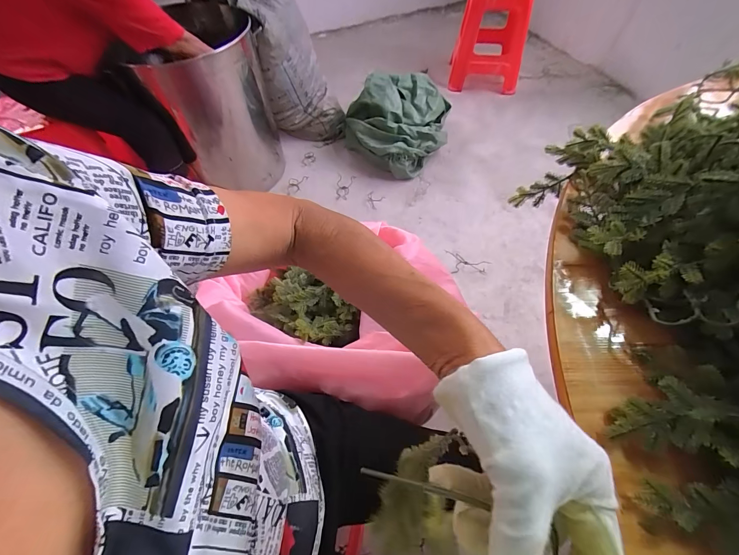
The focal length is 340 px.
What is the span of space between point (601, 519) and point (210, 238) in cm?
26.4

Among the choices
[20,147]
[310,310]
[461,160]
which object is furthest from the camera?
[461,160]

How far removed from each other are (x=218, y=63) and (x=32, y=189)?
123.6cm

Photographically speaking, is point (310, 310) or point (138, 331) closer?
point (138, 331)

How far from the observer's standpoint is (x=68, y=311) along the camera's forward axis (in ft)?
0.53

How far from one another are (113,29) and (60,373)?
126.1 centimetres

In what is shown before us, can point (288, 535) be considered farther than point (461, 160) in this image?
No

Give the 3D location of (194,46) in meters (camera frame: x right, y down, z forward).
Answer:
(-0.544, -0.718, 1.043)

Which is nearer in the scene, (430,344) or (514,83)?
(430,344)

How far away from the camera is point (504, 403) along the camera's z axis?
0.534 feet

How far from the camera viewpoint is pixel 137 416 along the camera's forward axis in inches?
7.18

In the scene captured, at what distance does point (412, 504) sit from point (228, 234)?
22.2cm

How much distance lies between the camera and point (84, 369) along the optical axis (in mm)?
172

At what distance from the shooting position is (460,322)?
0.20m

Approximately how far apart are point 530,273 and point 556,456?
116.6 cm

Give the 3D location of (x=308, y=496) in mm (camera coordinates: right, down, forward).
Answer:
(-65, 233, 359)

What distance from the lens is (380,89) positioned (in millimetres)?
1495

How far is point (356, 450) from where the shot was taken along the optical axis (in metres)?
0.46

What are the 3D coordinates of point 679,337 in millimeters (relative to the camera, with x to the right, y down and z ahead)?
(277, 53, 299)

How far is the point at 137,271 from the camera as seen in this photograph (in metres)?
0.18

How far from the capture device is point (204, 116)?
122.0 cm

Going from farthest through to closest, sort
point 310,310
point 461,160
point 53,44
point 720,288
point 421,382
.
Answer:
point 461,160 > point 53,44 > point 310,310 > point 421,382 > point 720,288

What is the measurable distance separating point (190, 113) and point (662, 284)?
1.40 meters
